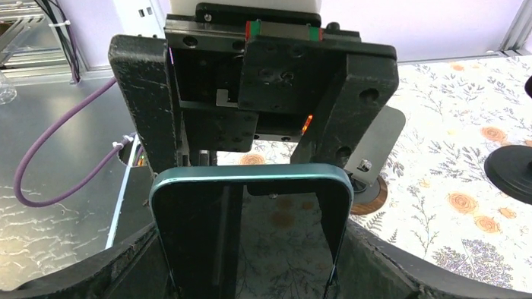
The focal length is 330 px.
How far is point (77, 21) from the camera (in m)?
0.682
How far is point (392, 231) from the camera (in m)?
0.422
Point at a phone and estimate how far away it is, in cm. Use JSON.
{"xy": [251, 220], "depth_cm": 11.6}
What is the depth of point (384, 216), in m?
0.439
